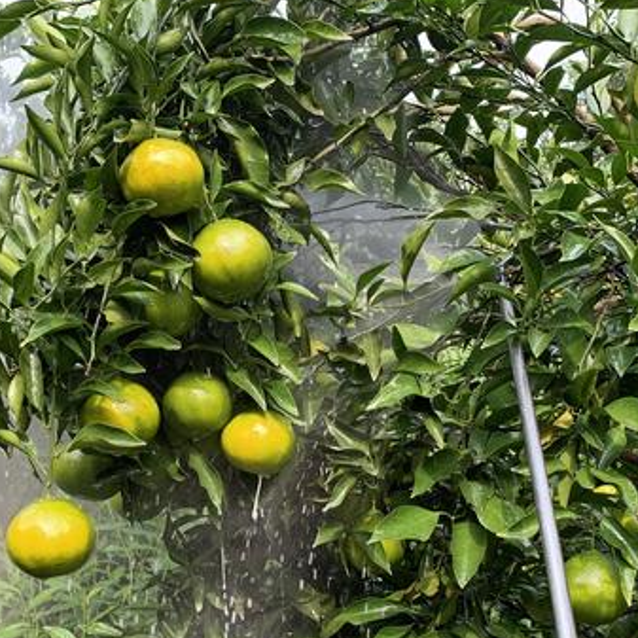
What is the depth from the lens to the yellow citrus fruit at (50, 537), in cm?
71.0
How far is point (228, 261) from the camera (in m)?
0.741
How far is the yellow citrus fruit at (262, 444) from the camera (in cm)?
79.5
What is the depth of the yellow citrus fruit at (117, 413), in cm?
70.8
